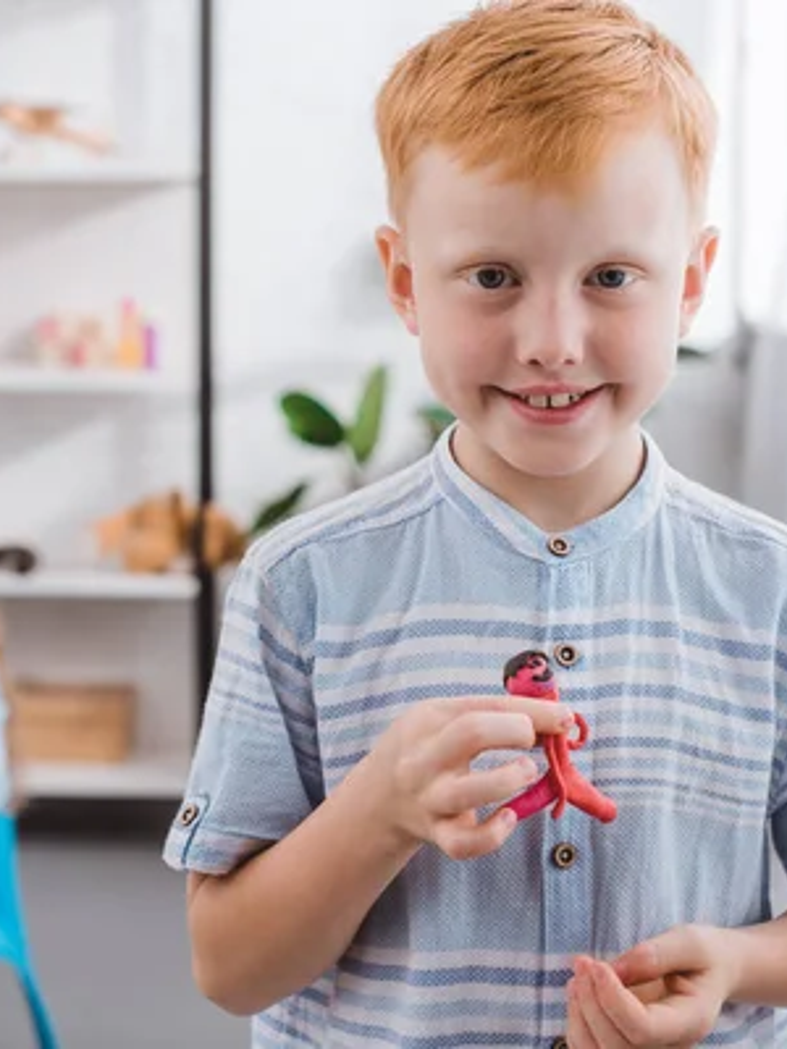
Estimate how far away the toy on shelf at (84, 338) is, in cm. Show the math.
Edges: (29, 334), (156, 333)
True size ≈ 26.6 cm
Apparent size = √((156 - 29)² + (334 - 333)²) = 127 px
Focal length ≈ 1940 px
Distance = focal length · true size / apparent size = 1940 · 26.6 / 127 = 406.3 cm
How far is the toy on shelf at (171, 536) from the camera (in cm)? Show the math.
Edges: (96, 538), (246, 530)
True size ≈ 31.4 cm
Apparent size = √((246 - 96)² + (538 - 530)²) = 150 px
Distance = focal length · true size / apparent size = 1940 · 31.4 / 150 = 406.1 cm
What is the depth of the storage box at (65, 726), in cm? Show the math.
Edges: (10, 721), (135, 723)
True size ≈ 26.7 cm
Apparent size = √((135 - 10)² + (723 - 721)²) = 125 px
Distance = focal length · true size / apparent size = 1940 · 26.7 / 125 = 414.4 cm
